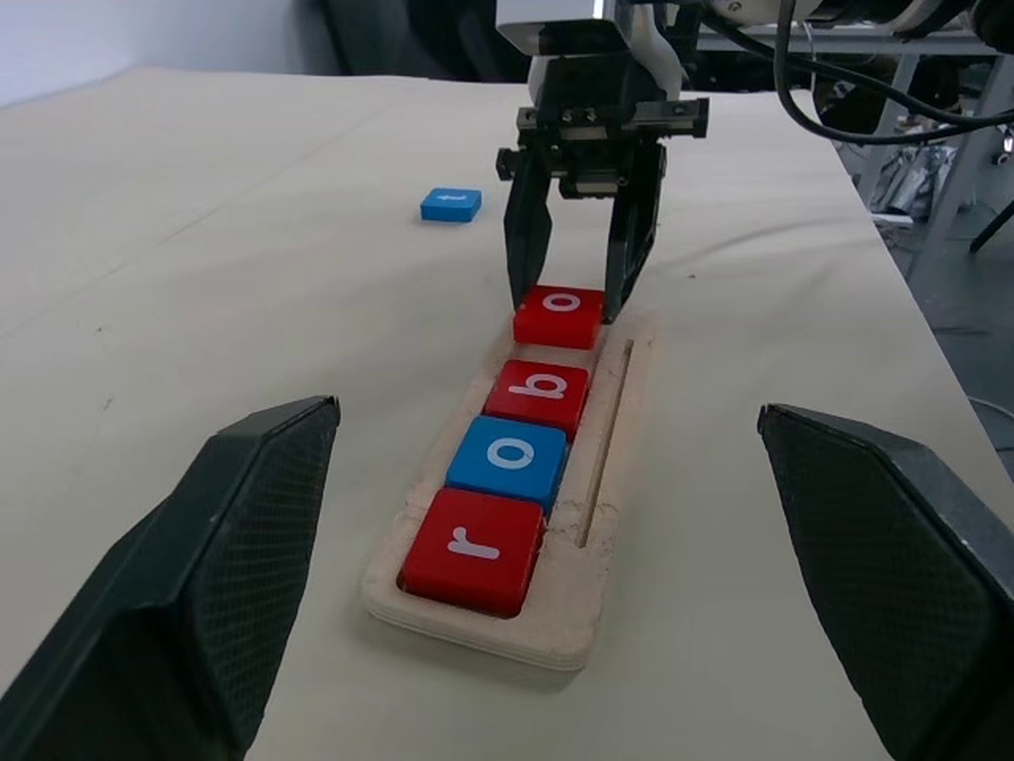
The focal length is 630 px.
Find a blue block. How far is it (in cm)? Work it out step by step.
Location: (452, 205)
Endpoints: (420, 205), (480, 205)
Size in the image = 480 - 420 = 60 px
Actual size ~ 3.4 cm
Depth = focal length * actual size / size in the image = 630 * 3.4 / 60 = 35.7 cm
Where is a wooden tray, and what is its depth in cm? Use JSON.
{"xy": [621, 476], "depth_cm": 17.7}
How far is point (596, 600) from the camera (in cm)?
14.5
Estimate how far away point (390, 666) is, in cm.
13.9
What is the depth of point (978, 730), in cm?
5.9
